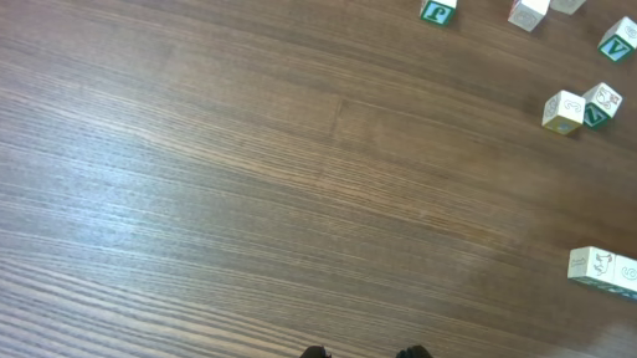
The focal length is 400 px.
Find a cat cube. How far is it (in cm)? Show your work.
Location: (605, 100)
Edges: (586, 92), (611, 118)
Apparent size = sqrt((611 - 586)**2 + (118 - 92)**2) = 36 px
Real size ~ 3.8 cm
Distance from the camera = focal length * real size / apparent size = 400 * 3.8 / 36 = 42.2 cm
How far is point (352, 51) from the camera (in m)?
0.409
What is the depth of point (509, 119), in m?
0.430
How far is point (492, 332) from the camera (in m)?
0.378
